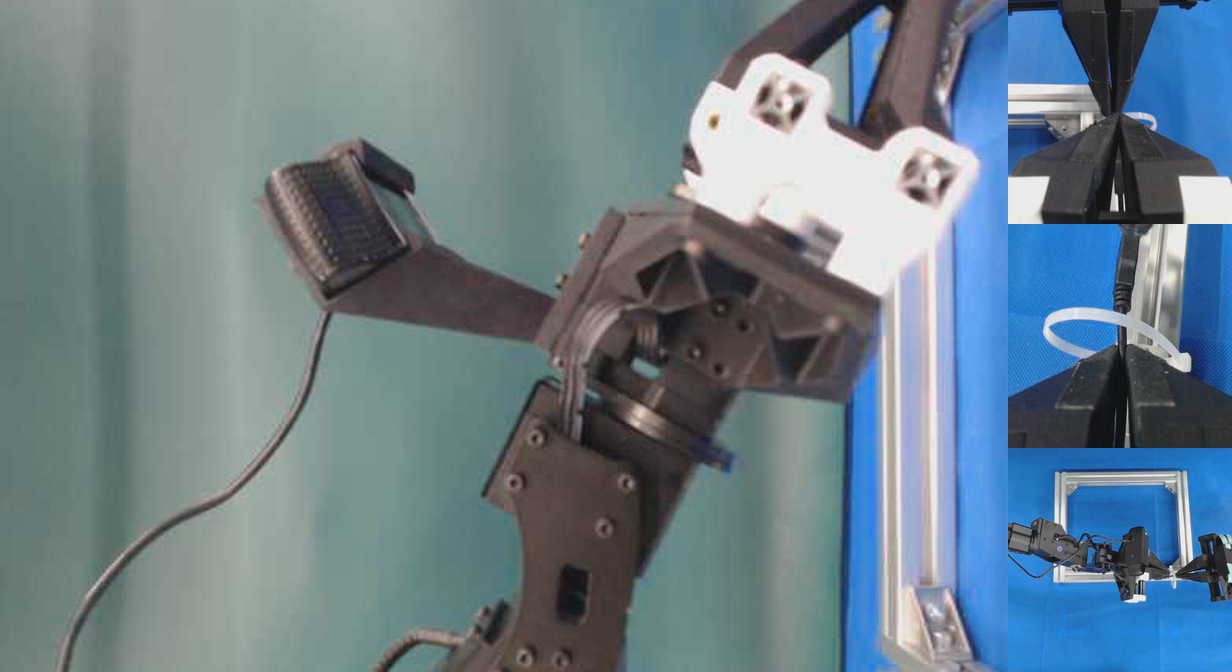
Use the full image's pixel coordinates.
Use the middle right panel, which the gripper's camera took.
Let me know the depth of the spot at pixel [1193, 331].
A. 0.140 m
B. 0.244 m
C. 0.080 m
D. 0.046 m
B. 0.244 m
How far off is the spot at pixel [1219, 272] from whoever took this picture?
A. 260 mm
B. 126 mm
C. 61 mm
A. 260 mm
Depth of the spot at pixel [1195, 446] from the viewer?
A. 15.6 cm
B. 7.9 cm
B. 7.9 cm
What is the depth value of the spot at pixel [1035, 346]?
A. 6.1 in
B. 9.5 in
B. 9.5 in
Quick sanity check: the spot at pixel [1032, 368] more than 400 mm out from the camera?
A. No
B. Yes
A. No
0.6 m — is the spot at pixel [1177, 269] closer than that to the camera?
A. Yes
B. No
A. Yes
